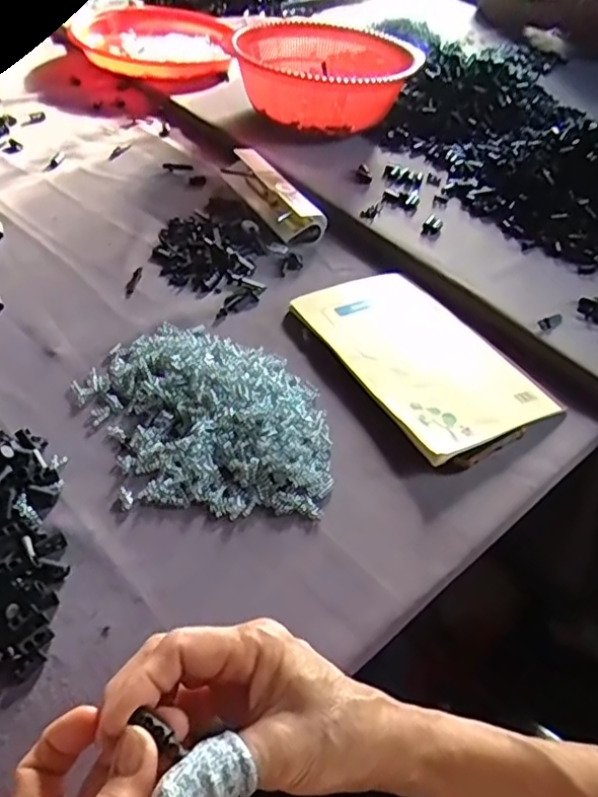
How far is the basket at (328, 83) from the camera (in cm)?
81.6
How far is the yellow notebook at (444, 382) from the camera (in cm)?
51.6
